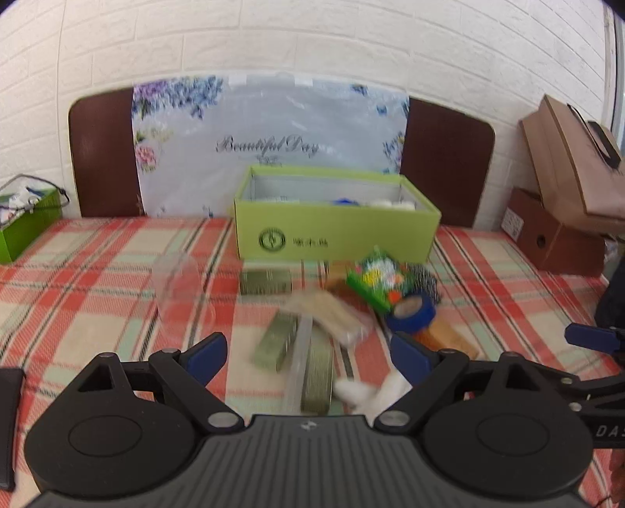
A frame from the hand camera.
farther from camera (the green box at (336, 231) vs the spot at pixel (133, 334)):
The green box at (336, 231).
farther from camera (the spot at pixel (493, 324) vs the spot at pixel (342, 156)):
The spot at pixel (342, 156).
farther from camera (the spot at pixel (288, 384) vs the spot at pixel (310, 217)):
The spot at pixel (310, 217).
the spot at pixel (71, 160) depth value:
424 mm.
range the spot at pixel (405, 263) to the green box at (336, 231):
124 mm.
